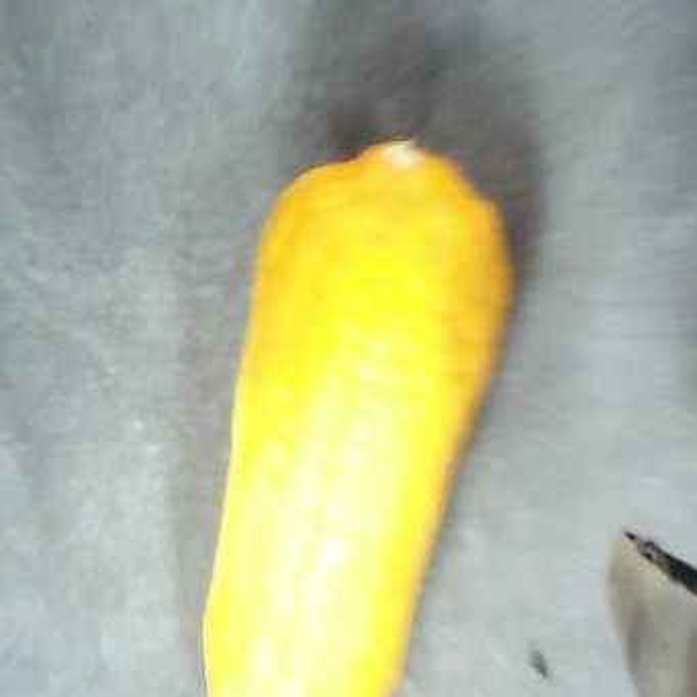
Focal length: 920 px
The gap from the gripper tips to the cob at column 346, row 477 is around 1.1 in.
